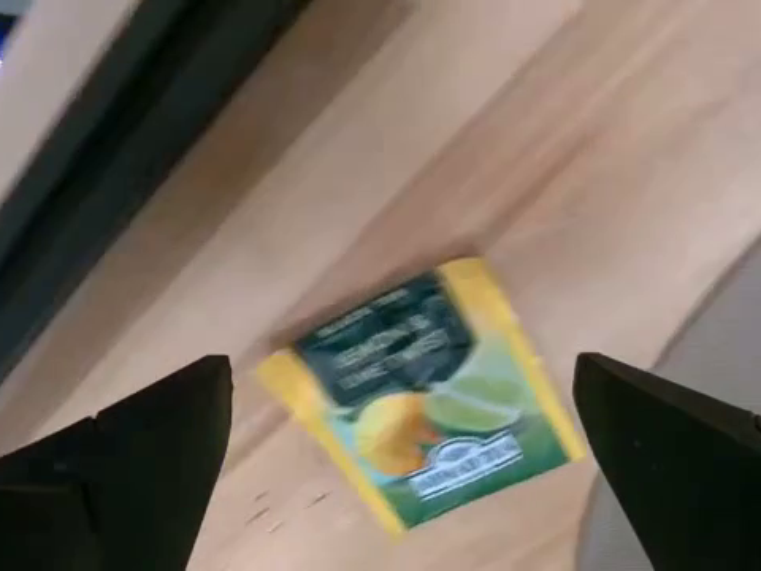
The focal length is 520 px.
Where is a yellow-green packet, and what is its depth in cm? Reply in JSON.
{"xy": [413, 386], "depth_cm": 14.0}
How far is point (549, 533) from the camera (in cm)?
16.2
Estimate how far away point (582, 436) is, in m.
0.146
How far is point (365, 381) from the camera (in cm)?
13.9
